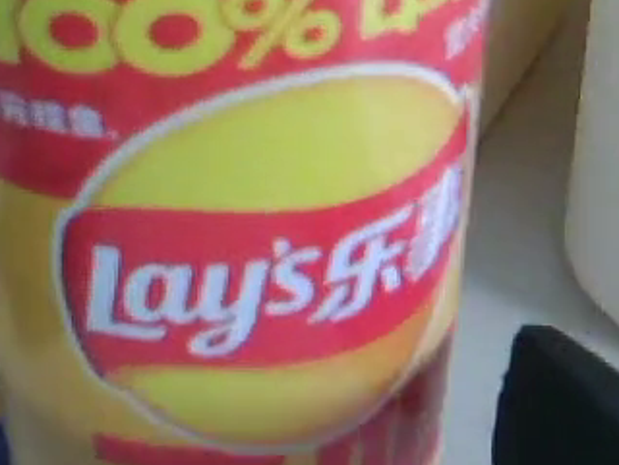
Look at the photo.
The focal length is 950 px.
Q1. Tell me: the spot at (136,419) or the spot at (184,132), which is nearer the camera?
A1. The spot at (184,132)

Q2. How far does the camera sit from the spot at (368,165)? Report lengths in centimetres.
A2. Approximately 9.5 cm

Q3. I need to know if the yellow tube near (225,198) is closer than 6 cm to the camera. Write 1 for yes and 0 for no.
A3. 0

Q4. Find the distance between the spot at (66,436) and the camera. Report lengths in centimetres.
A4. Approximately 11.7 cm

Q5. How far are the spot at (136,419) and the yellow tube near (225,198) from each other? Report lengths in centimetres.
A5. Approximately 3.3 cm

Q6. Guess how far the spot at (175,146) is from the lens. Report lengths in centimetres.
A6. Approximately 8.7 cm

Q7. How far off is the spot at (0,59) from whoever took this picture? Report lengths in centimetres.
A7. Approximately 8.3 cm

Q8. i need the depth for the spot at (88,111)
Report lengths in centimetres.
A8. Approximately 8.4 cm

